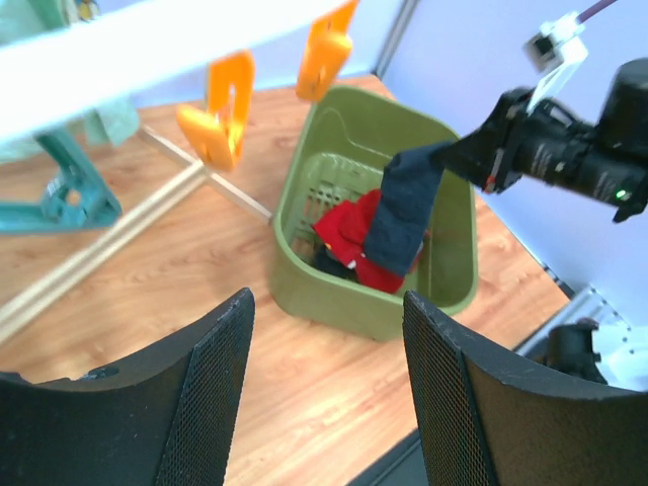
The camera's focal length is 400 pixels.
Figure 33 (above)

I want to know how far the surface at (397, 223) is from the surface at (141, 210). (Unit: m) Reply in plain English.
About 0.368m.

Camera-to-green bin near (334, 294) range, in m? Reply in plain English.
It's 0.475m away.

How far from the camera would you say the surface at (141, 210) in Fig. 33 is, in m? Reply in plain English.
That's 0.560m.

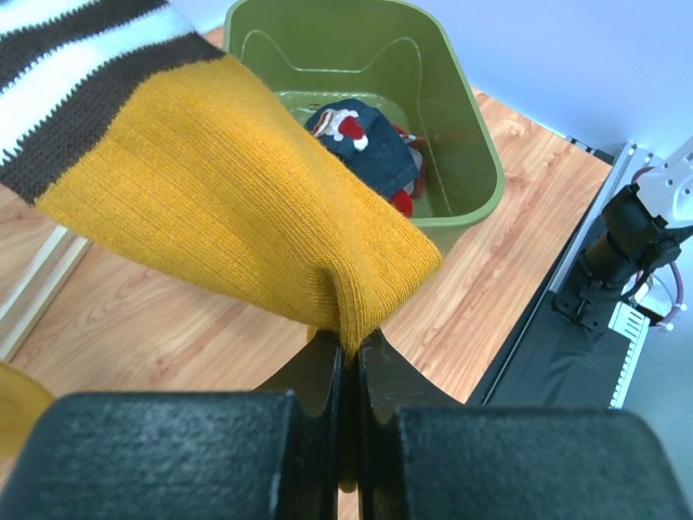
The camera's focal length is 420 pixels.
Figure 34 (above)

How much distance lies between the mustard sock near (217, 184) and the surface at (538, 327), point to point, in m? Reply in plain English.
roughly 0.508m

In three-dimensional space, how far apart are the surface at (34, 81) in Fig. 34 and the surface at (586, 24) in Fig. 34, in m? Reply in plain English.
Close to 0.783m.

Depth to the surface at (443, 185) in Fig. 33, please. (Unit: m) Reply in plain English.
The surface at (443, 185) in Fig. 33 sits about 0.702m away.

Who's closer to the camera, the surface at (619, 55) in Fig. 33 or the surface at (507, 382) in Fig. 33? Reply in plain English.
the surface at (507, 382) in Fig. 33

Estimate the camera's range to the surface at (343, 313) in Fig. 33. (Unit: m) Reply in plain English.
Estimated at 0.525m.

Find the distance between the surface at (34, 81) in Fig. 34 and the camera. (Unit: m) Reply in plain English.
The camera is 0.100m from the surface at (34, 81) in Fig. 34.

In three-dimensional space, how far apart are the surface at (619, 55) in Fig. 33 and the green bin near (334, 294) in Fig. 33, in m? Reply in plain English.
0.626m or so.

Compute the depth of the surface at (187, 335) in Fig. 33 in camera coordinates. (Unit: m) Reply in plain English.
It's 0.098m away.

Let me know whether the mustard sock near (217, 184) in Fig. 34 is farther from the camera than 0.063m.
yes

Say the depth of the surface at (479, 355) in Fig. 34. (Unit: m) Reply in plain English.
The camera is 0.494m from the surface at (479, 355) in Fig. 34.

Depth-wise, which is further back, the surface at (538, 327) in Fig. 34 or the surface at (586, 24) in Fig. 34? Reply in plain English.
The surface at (586, 24) in Fig. 34, I'd say.

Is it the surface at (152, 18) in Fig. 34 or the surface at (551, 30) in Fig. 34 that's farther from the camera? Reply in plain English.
That's the surface at (551, 30) in Fig. 34.

